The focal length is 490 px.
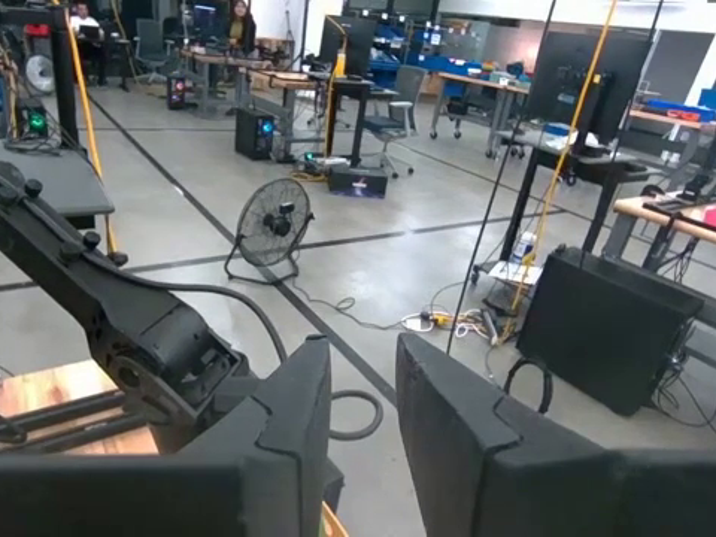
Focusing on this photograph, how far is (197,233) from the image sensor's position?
10.982 ft

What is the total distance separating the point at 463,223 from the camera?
14.238 feet

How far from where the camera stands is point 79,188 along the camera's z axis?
1.072 meters

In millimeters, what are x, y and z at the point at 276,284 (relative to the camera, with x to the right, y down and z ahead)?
(-494, 95, 2888)

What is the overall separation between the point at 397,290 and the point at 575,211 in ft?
9.038

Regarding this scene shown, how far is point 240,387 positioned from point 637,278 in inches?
90.52

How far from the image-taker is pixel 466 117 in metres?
6.543

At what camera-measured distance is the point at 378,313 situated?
9.028 feet

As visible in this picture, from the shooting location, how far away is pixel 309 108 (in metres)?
5.915

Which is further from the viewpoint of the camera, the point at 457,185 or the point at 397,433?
the point at 457,185

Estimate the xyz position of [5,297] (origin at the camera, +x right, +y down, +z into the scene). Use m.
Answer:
(-1.789, 0.148, 2.304)

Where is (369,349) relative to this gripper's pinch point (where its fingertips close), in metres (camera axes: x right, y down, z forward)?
(0.049, 0.387, 2.316)

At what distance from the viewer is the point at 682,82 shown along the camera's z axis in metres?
5.388

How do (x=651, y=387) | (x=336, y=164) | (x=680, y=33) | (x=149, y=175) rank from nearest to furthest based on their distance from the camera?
1. (x=651, y=387)
2. (x=149, y=175)
3. (x=336, y=164)
4. (x=680, y=33)

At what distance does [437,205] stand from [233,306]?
2.640 meters

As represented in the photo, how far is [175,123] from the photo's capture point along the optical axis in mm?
6110

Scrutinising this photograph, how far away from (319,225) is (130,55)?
468.2 cm

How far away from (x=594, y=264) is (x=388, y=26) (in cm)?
480.5

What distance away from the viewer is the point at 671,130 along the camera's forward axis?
16.479 ft

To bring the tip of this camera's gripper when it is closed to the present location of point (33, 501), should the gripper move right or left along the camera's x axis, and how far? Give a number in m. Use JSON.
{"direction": "left", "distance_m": 0.026}

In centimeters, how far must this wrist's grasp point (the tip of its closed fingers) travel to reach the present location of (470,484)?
4.4

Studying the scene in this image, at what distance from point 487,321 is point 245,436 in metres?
2.854

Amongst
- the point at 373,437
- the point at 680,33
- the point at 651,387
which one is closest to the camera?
the point at 373,437

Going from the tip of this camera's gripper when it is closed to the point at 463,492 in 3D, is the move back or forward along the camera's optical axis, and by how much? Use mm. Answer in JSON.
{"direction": "back", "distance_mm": 39}

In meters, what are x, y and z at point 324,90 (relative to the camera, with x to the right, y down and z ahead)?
(-0.343, -1.777, 4.822)

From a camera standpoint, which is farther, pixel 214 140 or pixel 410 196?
pixel 214 140

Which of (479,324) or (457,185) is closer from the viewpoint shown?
(479,324)
